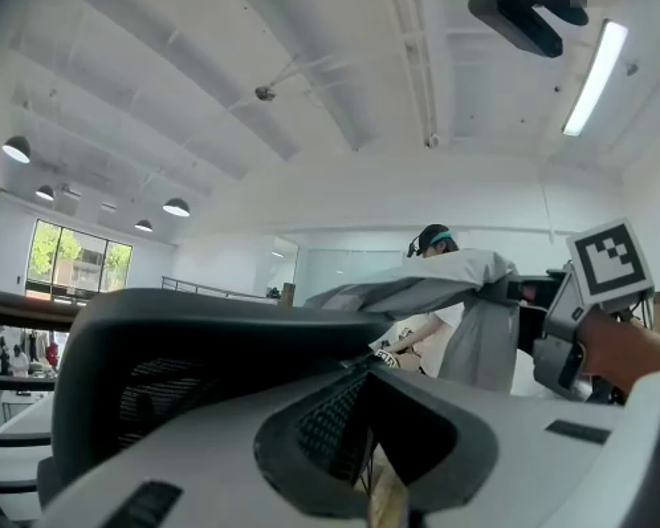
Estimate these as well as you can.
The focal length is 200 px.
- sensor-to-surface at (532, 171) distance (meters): 1.69
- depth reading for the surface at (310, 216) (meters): 3.47
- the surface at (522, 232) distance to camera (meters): 1.79
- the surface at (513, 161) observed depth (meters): 1.83
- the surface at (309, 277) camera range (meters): 5.62
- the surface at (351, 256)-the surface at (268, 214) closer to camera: surface at (268, 214)
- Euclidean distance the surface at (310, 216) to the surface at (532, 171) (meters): 3.47
